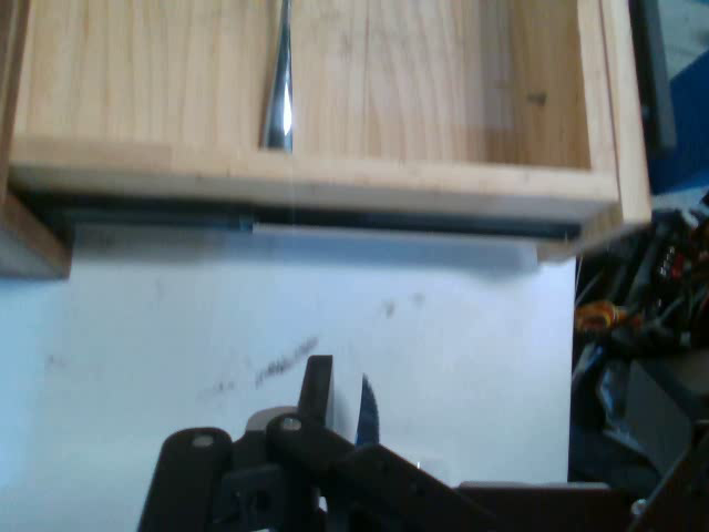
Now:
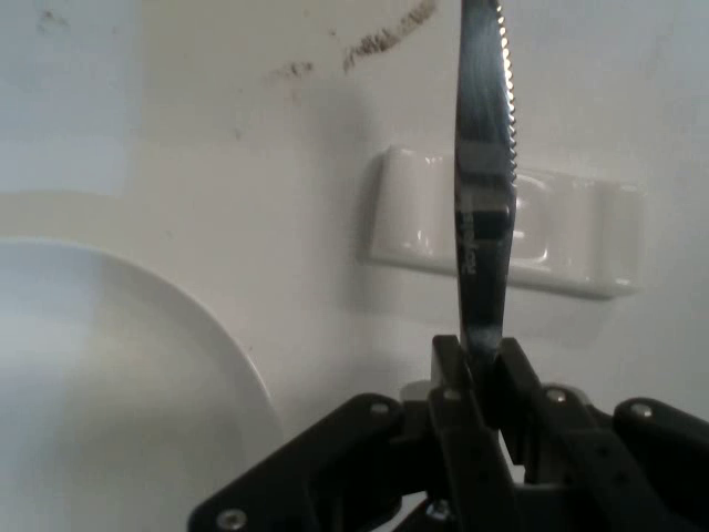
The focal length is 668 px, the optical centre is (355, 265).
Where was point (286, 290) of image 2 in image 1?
out of view
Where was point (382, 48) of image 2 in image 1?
[281, 369]
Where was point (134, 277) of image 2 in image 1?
out of view
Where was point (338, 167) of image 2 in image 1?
hidden
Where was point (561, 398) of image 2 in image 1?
on the gripper
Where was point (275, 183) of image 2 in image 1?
hidden
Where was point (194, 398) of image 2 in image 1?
out of view
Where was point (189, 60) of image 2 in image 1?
[149, 384]
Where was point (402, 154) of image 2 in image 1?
hidden
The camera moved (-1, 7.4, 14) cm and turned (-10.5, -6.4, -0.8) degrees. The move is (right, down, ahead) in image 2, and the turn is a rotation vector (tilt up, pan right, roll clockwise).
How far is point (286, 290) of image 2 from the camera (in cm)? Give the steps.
Match in image 1: out of view, so can't triangulate
Estimated depth ≈ 25.7 cm
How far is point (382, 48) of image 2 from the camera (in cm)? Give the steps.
Match in image 1: (281, 369)
Lens distortion: small
With the camera's turn undone = (281, 369) rotated by (10.5, 6.4, 0.8) degrees = (356, 245)
Disparity in y = 245 - 48 = 197 px
Pixels from centre = 245 - 265 = -20 px
Depth = (focal length · move down - pixels from centre · move ahead) / disparity = (668 · 7.4 - (-20) · 14) / 197 = (4943.2 - (-280)) / 197 = 5223.2 / 197 = 26.5 cm
